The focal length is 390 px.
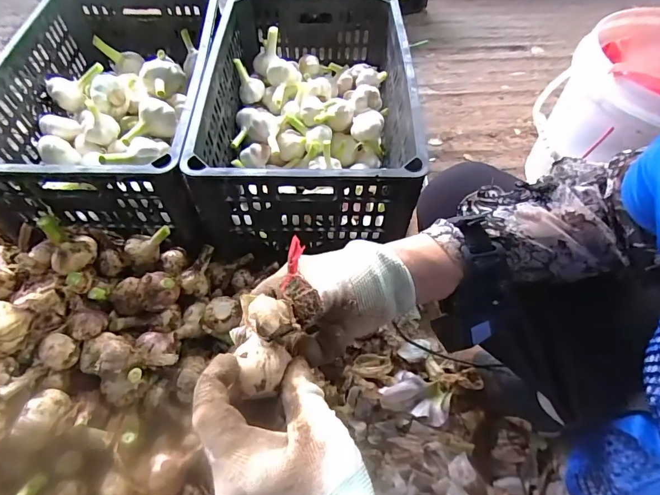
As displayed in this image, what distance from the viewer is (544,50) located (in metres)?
1.010

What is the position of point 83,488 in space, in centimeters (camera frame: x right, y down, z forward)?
(-28.0, 27.0, 45.1)

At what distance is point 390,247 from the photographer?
0.303 metres

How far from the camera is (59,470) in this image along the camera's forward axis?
442 millimetres

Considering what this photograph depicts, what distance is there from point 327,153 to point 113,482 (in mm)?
503

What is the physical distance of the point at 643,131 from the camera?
52.4cm

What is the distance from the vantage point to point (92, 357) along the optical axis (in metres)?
0.480

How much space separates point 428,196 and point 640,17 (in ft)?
1.589

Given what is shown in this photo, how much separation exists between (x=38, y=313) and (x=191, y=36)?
57.3cm

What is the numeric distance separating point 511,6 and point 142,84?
3.480 feet

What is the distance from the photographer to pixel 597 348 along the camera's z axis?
353mm

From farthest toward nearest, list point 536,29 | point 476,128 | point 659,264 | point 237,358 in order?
point 536,29, point 476,128, point 659,264, point 237,358

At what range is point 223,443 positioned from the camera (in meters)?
0.206

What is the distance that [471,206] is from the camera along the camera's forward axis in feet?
1.123

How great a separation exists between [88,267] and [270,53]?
46.6cm

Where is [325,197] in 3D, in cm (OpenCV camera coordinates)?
(-0.6, -6.7, 50.4)

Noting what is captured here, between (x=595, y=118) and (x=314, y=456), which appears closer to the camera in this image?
(x=314, y=456)

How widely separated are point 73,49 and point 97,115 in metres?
0.213

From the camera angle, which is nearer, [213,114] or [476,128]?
[213,114]

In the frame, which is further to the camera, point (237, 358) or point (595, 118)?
point (595, 118)

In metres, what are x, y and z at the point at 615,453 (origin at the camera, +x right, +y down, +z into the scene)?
(0.212, 0.152, 0.304)

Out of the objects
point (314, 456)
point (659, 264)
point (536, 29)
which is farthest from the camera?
point (536, 29)

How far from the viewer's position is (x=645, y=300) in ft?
1.087
